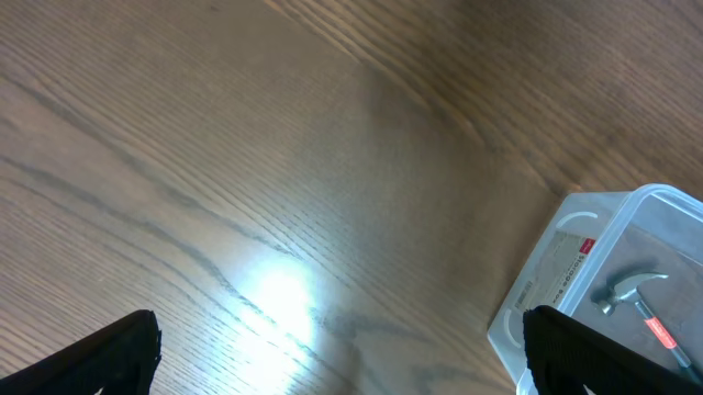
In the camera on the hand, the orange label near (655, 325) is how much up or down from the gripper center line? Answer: 18.2 cm down
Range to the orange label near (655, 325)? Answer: 33.3 cm
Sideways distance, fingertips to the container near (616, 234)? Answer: 17.9 cm to the right
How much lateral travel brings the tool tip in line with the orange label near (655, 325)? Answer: 28.5 cm to the right
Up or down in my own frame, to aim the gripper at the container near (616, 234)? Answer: down
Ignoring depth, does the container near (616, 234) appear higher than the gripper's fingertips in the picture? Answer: yes
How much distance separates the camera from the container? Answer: 24.0 cm
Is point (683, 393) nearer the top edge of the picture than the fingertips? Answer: no
